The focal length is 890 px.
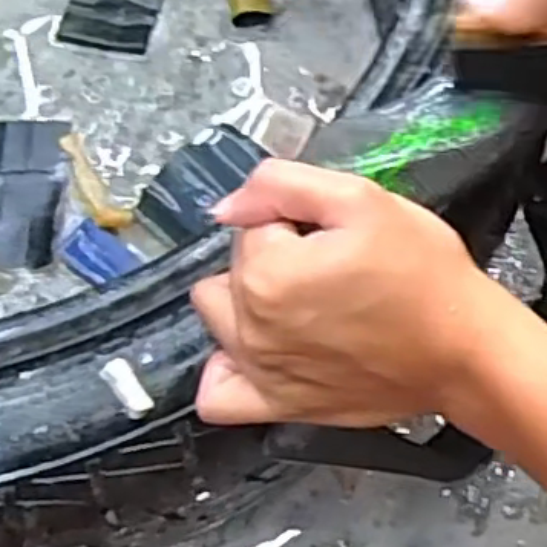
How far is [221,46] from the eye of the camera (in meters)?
0.703

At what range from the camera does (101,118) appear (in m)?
0.683

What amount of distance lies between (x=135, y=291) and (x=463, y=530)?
1.018 feet

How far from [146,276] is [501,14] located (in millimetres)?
179

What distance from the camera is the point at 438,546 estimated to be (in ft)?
1.879

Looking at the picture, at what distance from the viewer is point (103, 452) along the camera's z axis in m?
0.355

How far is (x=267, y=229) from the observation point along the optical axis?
12.41 inches

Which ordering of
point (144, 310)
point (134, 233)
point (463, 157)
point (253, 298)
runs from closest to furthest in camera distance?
point (253, 298) < point (463, 157) < point (144, 310) < point (134, 233)

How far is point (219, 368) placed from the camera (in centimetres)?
34.5

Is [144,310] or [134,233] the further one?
[134,233]

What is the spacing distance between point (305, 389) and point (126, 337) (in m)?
0.079

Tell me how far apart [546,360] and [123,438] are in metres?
0.165

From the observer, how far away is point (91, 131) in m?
0.680

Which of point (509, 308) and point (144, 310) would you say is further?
point (144, 310)

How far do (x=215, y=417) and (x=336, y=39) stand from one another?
0.440 metres

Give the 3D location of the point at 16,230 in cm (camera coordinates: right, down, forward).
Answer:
(-18.3, -3.1, 65.0)

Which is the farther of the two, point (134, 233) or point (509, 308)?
point (134, 233)

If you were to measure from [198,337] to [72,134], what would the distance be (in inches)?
14.28

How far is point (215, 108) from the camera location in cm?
68.6

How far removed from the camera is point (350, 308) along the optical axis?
29.9 cm

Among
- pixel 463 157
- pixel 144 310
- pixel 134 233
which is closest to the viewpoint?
pixel 463 157

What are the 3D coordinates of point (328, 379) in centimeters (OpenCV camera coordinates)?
(2.0, 3.8, 32.1)

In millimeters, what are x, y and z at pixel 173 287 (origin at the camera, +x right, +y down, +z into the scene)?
(-41, 6, 376)
